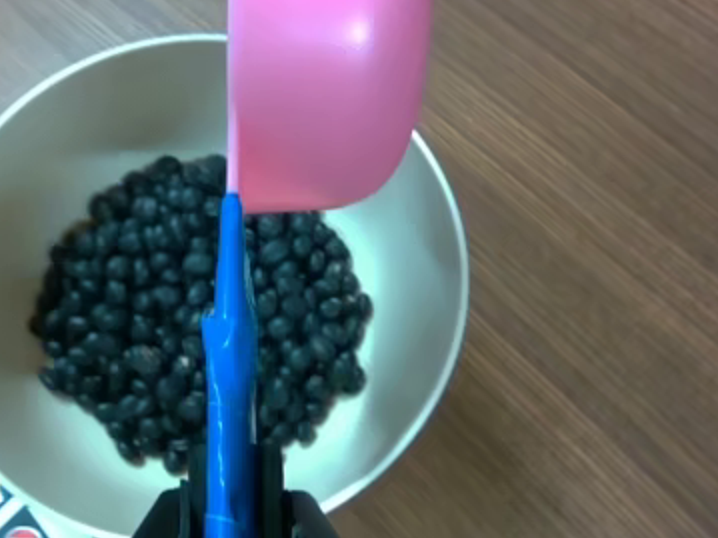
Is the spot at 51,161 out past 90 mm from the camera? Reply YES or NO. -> YES.
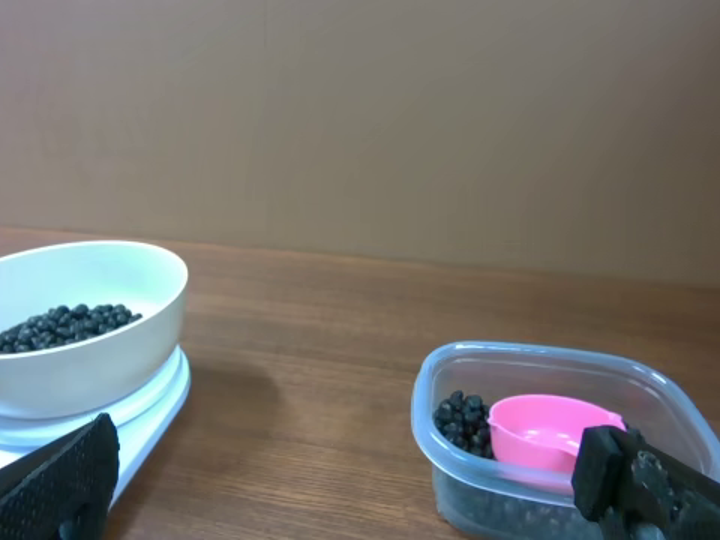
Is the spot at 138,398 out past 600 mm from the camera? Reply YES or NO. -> NO.
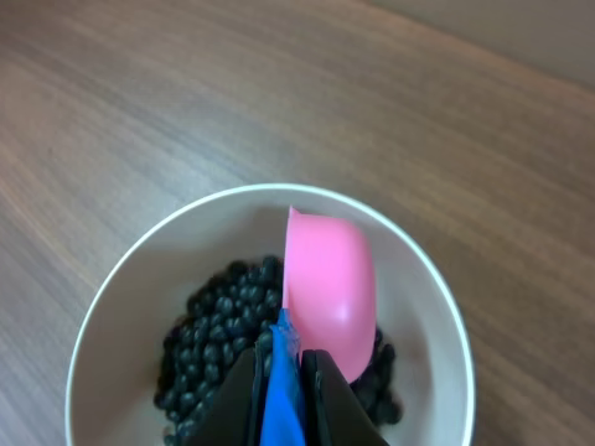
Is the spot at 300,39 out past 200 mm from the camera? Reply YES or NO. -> YES.
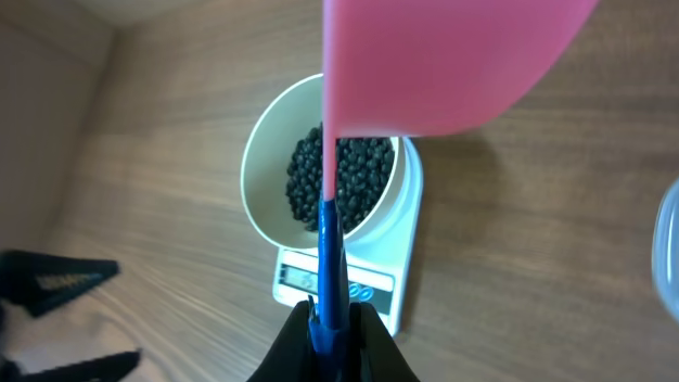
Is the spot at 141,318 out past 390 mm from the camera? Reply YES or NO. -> YES.
